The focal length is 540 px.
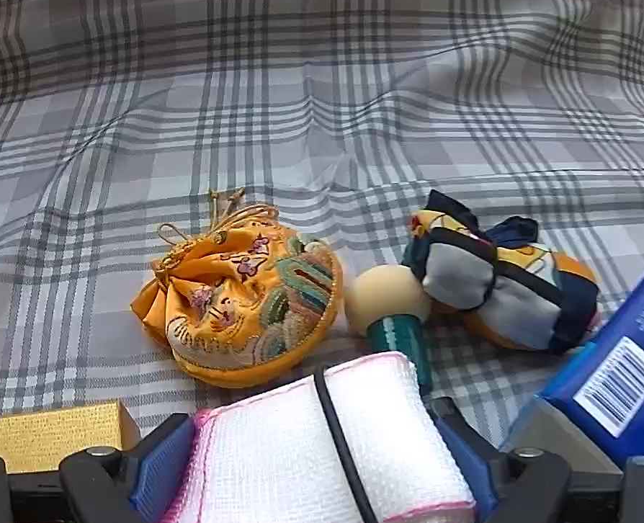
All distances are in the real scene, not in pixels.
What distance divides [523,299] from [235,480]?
0.518ft

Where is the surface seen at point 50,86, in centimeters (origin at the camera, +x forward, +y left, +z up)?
(38.1, 21.8, 14.5)

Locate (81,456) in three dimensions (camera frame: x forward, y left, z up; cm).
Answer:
(9.2, 4.7, -3.7)

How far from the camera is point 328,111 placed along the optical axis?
1.206 ft

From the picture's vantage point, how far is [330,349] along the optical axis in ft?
0.790

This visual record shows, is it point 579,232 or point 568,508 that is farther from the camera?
point 579,232

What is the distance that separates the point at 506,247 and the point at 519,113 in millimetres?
204

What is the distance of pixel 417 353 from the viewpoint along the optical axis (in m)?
0.219

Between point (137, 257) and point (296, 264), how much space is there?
0.105 m

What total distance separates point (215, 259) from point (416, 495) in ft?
0.463

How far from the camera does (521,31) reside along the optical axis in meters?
0.398

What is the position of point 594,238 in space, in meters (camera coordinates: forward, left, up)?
(0.306, -0.170, 0.016)

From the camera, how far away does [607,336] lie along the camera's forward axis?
188 mm

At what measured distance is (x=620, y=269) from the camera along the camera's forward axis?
29.2cm

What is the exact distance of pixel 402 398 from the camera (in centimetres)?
13.0

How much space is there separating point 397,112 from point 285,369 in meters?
0.222

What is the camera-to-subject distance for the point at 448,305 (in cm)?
23.0

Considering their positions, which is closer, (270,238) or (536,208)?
(270,238)

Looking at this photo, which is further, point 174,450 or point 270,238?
point 270,238

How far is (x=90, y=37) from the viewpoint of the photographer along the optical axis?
371mm

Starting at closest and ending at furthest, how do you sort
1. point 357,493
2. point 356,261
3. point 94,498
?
point 94,498 < point 357,493 < point 356,261

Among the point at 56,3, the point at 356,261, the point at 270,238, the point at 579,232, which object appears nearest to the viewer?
the point at 270,238

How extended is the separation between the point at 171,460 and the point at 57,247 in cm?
20.4
